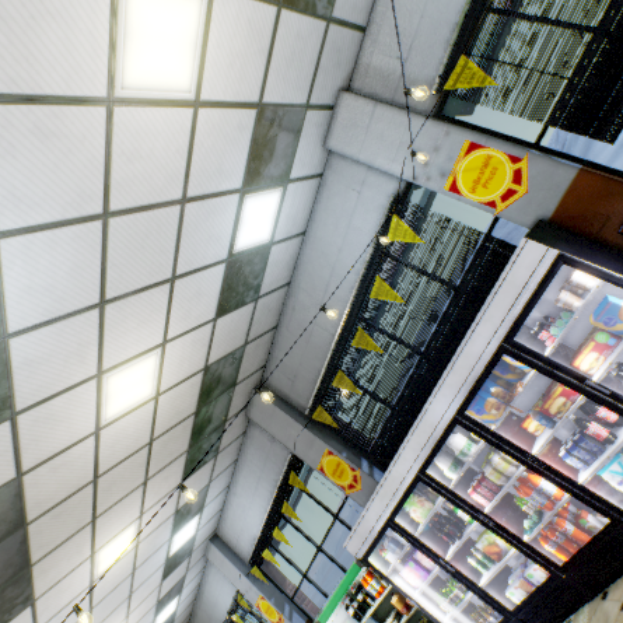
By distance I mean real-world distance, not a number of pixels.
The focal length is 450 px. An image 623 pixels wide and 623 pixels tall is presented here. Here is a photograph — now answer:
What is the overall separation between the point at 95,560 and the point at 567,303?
703 cm

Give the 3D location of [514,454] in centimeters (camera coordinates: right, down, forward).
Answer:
(206, 148, 497)

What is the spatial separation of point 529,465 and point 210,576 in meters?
10.1

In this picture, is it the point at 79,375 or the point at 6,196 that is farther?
the point at 79,375

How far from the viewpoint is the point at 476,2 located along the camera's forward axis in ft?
15.4

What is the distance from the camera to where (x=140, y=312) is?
4505mm

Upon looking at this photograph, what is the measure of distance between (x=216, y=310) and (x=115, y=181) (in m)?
2.54

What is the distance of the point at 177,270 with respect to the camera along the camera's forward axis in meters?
4.67

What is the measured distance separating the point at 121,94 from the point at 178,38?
2.13ft

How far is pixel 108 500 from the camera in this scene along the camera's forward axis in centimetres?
586

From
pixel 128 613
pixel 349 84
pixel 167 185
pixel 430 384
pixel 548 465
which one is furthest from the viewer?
pixel 128 613

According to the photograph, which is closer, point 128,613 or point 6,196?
point 6,196

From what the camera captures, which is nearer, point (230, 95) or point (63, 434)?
point (230, 95)

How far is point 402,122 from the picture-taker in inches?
209

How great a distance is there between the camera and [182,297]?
196 inches

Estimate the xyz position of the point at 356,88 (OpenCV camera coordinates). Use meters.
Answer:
(0.53, -2.81, 5.71)

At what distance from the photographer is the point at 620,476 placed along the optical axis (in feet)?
15.4

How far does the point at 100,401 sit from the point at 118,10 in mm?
3651

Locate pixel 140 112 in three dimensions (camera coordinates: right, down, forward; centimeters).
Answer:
(-134, -155, 333)

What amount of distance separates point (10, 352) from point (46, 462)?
1664 millimetres

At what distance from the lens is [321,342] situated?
731 centimetres

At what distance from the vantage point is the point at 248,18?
379cm

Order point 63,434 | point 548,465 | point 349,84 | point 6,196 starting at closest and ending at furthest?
1. point 6,196
2. point 63,434
3. point 548,465
4. point 349,84
